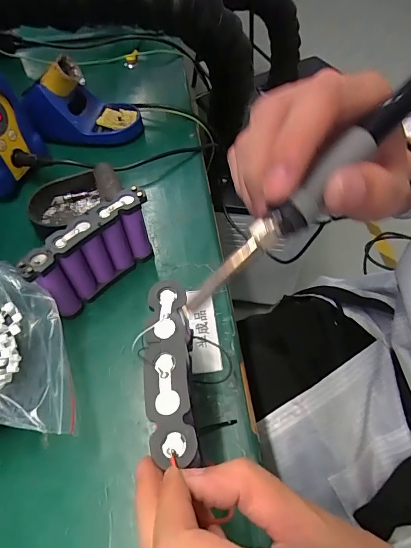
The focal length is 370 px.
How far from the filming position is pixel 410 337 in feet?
1.18

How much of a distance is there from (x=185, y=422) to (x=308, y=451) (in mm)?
250

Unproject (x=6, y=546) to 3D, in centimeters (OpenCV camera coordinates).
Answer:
(-13.0, 17.7, 24.3)

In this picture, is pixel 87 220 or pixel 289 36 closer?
pixel 87 220

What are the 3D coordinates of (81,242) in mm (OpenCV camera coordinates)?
(-100, -25, 301)

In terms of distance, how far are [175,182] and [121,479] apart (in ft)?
1.05

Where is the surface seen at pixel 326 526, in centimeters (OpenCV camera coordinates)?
(4.9, 10.2, 15.1)

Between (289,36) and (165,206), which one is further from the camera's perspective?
(289,36)

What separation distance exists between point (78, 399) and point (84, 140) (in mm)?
346

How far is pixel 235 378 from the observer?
0.982 ft

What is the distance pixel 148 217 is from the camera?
41.7 cm

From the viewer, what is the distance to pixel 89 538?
24.4 centimetres

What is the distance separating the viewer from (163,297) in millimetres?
242

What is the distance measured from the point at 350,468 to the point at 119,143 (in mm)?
469

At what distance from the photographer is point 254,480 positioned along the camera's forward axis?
16.4 cm

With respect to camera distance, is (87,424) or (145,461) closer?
(145,461)

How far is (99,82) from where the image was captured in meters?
0.66

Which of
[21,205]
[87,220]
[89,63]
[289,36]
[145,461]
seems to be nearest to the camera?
[145,461]

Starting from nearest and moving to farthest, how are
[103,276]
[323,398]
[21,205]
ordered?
[103,276] → [323,398] → [21,205]

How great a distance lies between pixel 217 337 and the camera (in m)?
0.33

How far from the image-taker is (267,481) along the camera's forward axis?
0.17 metres

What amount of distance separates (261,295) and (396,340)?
31.84 inches

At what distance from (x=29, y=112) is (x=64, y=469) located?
393 millimetres
